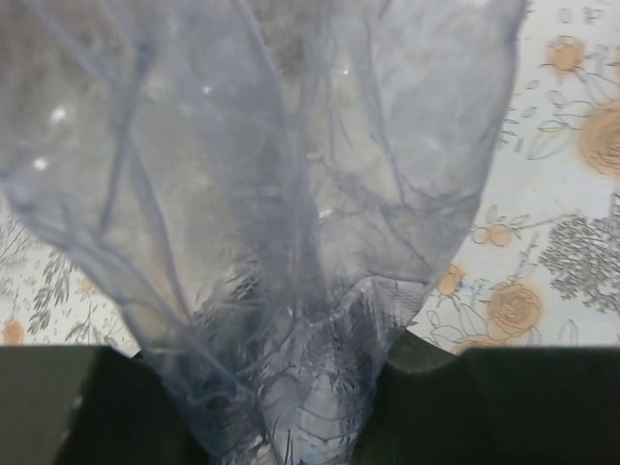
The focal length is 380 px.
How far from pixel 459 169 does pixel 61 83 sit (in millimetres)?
323

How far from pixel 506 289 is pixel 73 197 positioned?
327mm

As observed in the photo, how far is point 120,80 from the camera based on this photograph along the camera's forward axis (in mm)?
299

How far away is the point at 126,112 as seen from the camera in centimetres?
29.7

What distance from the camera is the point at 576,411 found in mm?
30

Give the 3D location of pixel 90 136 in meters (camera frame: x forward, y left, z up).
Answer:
(0.309, 0.174, 0.082)

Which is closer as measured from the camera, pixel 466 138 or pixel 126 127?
pixel 466 138

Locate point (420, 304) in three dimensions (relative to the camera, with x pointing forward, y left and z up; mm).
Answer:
(237, -74, -43)

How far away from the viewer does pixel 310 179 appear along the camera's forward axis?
25.6 centimetres

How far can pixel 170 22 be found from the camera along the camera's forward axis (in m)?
0.286

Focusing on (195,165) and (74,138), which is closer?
(195,165)

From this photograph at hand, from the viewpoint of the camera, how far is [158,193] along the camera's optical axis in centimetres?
28.4

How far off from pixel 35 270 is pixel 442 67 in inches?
14.63

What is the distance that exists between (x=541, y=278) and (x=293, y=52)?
211 millimetres

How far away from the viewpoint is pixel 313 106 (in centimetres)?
25.3

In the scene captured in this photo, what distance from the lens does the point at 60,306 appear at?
1.081ft

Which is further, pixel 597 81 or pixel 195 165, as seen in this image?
pixel 195 165

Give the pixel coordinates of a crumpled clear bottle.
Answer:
(270, 193)
